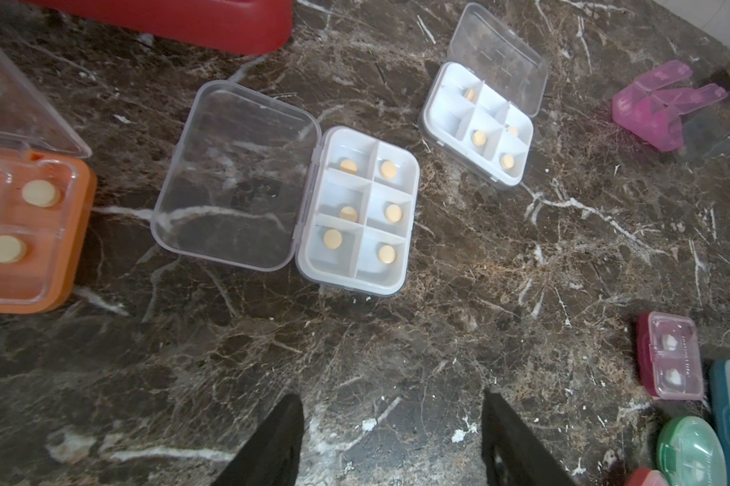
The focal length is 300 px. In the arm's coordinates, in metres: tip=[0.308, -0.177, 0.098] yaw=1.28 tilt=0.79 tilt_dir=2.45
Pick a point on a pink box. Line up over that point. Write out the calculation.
Pink box: pixel (667, 333)
Where the gripper would land: (336, 371)
Offset right in the image ≈ 0.287 m
Offset up in the image ≈ 0.016 m
Image right, in the arm's axes = (cos(yaw), sin(yaw)) = (cos(1.28), sin(1.28)) = (0.287, 0.958)
Image up, in the arm's axes = (-sin(yaw), cos(yaw)) = (-0.958, 0.287)
Move = offset right * image right + offset up * image up = 0.287 * (0.287, 0.958) + 0.016 * (-0.958, 0.287) = (0.067, 0.280) m
Target = tip + move = (0.308, -0.177) + (0.067, 0.280) = (0.375, 0.103) m
Distance to move = sqrt(0.067^2 + 0.280^2) = 0.288 m
Lined up to begin with (within 0.02 m)? 0.288 >= 0.02, so no
